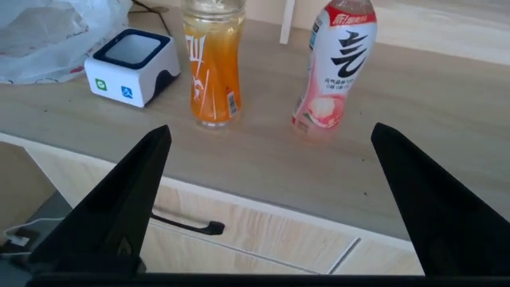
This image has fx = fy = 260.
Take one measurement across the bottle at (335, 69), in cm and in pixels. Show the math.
Real span ≈ 5.2 cm
Opposite edges: (309, 63), (358, 74)
Apparent span = √((358 - 309)² + (74 - 63)²) = 50 px
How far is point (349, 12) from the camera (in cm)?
22.9
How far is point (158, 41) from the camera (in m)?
0.414
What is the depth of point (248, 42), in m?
0.570
